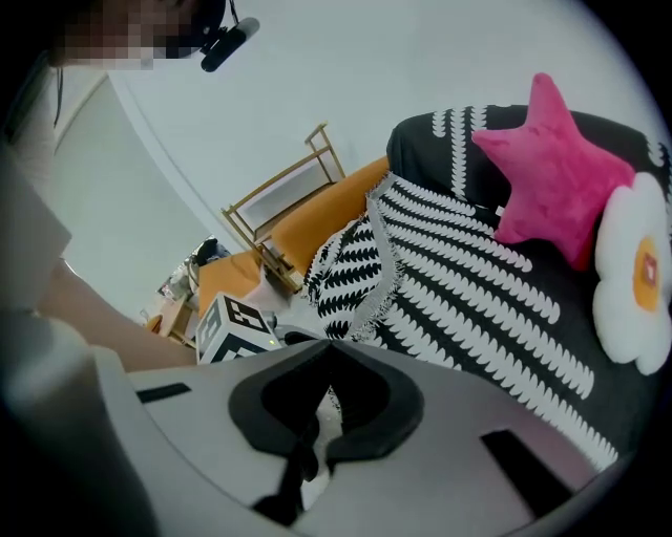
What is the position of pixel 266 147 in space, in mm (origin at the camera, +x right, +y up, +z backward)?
(-426, 725, -793)

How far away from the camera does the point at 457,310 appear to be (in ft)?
0.736

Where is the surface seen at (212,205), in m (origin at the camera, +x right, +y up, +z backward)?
(-0.785, 0.386, -0.826)

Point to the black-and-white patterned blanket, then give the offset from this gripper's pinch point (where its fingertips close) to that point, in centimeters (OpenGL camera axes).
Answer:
(473, 295), offset (24.4, 0.1, -11.5)

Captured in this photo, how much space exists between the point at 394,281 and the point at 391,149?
46.1 cm

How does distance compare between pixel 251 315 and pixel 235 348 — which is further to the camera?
pixel 251 315

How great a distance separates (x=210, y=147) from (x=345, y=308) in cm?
112.3

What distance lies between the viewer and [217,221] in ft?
2.937

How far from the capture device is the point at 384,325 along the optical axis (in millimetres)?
270

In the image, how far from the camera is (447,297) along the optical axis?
0.244m

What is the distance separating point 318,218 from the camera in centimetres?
48.5

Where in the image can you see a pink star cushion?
(557, 173)

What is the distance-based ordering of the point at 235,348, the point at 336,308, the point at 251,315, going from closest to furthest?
the point at 235,348
the point at 251,315
the point at 336,308

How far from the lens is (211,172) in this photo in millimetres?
724

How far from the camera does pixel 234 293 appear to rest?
797 millimetres

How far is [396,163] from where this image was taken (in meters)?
0.462

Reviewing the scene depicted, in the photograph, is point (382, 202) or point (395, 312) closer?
point (395, 312)

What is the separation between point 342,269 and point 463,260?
26.6 centimetres

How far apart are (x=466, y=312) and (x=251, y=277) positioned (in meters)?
0.956
